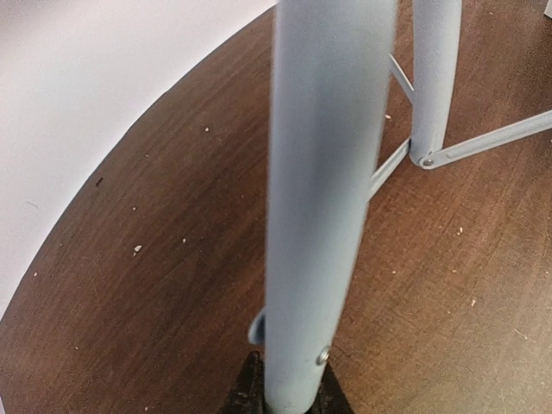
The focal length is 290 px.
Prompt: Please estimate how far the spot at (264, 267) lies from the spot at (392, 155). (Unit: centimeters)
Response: 12.5 cm.

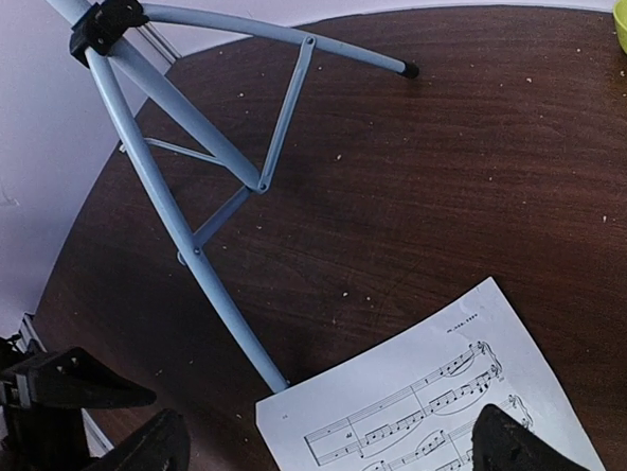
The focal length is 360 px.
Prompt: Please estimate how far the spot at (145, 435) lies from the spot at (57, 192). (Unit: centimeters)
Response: 79.7 cm.

